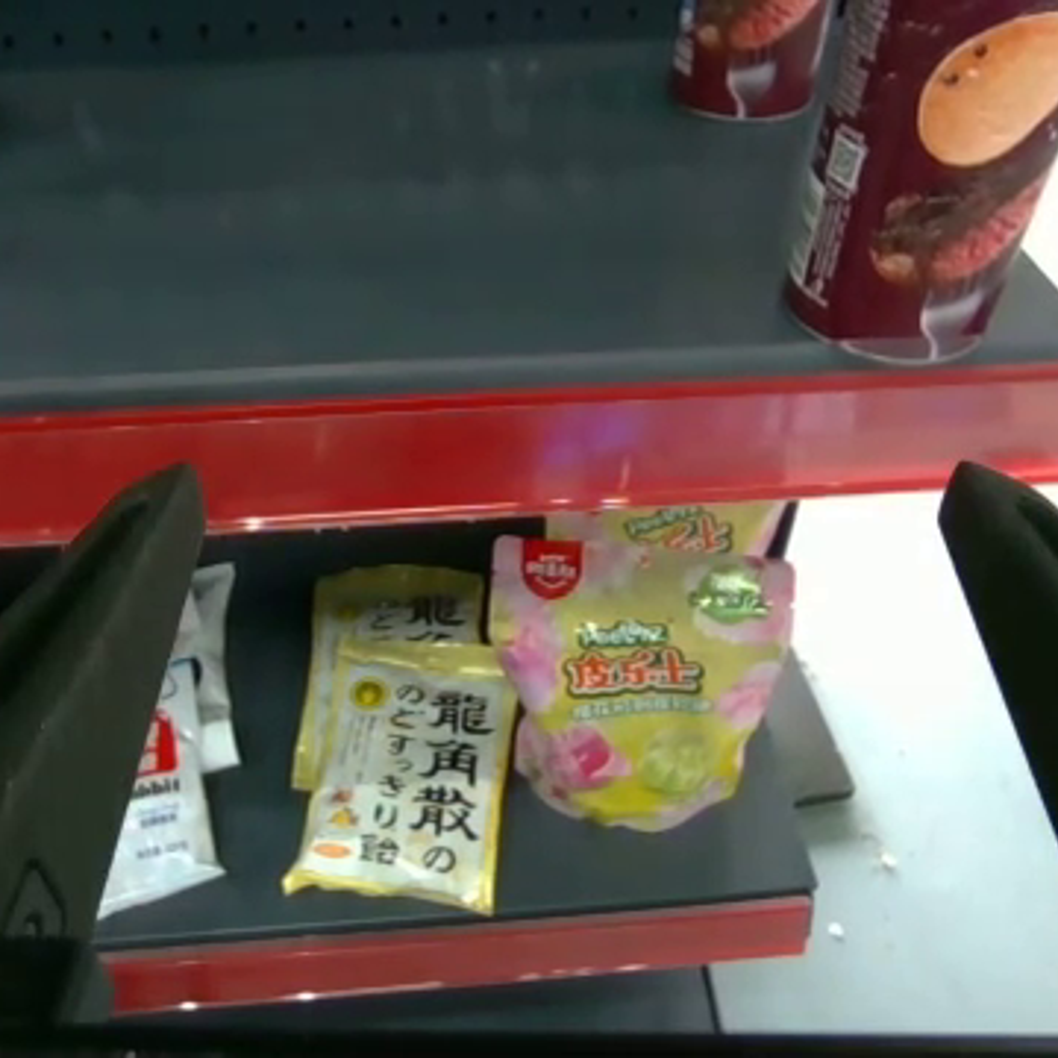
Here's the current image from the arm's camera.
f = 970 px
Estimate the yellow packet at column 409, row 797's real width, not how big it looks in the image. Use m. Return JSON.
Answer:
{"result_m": 0.122}
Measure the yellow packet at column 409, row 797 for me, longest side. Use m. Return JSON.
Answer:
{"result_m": 0.183}
